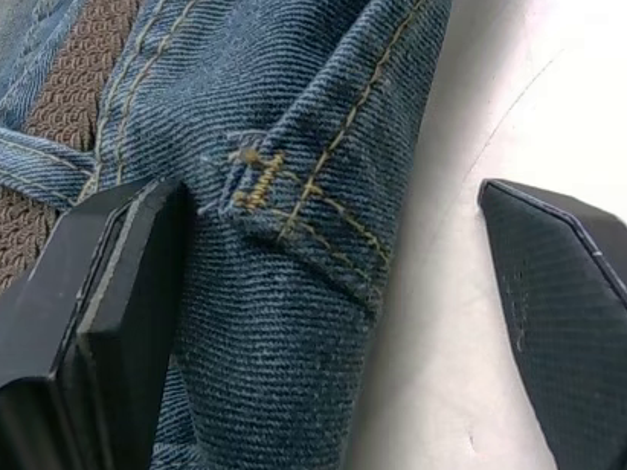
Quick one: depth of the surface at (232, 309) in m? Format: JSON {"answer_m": 0.086}
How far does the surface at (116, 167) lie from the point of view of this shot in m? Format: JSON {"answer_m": 0.098}
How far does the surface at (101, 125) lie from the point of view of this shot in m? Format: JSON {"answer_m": 0.102}
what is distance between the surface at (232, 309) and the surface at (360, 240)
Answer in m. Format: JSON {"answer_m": 0.021}
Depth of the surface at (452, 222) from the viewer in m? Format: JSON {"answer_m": 0.114}
